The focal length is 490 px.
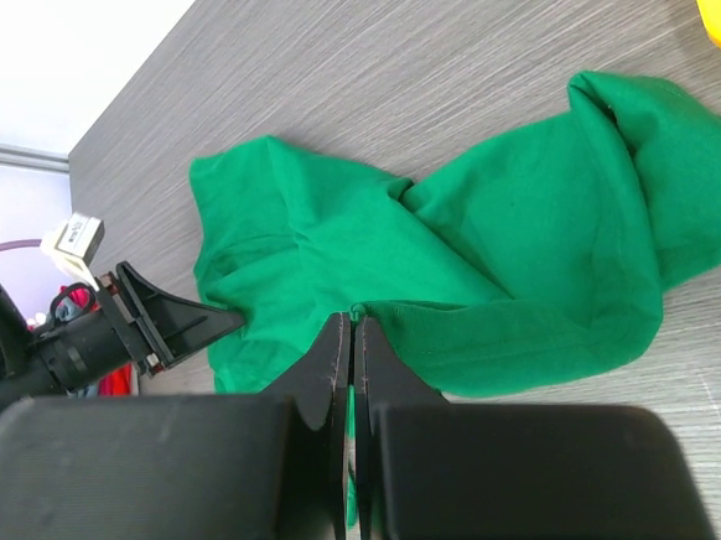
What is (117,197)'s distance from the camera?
733 mm

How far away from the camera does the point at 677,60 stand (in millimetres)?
252

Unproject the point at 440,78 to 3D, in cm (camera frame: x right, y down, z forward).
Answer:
(5.8, -13.9, 35.1)

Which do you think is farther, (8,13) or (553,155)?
(8,13)

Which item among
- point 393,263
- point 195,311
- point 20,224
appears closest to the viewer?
point 393,263

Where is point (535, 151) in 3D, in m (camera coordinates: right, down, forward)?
(0.107, -0.072, 0.294)

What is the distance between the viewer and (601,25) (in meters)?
0.277

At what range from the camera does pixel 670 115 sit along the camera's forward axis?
23.3 centimetres

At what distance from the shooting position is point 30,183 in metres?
0.879

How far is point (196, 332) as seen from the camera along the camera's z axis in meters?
0.439

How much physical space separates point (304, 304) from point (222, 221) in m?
0.149

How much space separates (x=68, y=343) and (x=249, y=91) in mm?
299

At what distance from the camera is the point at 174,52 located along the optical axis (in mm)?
622

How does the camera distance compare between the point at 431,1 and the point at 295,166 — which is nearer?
the point at 431,1

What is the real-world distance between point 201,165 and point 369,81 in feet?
0.759

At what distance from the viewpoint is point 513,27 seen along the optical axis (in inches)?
12.31

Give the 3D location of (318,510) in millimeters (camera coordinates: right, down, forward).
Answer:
(-5, 31, 62)

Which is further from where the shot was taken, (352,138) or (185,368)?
(185,368)

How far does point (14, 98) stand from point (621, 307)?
2.812 feet

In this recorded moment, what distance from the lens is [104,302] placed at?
40.2cm

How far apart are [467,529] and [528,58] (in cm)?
33.1

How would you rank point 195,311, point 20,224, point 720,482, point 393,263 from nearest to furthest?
point 720,482, point 393,263, point 195,311, point 20,224

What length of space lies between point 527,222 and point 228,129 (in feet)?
1.202
